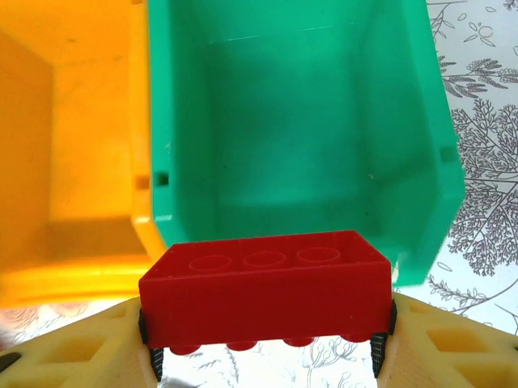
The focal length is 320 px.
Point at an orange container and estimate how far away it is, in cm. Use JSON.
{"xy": [79, 238], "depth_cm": 21.2}
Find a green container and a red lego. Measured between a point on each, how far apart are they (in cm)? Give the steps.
Green container: at (301, 115), depth ~ 20.8 cm
Red lego: at (295, 288), depth ~ 7.6 cm
Gap across the image ~ 7.7 cm
Depth gap = 20.8 - 7.6 = 13.2 cm
Distance = sqrt(gap across the image**2 + depth gap**2) = sqrt(7.7**2 + 13.2**2) = 15.3 cm
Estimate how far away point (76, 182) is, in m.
0.218
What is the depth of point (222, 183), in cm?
20.8
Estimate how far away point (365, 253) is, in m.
0.082
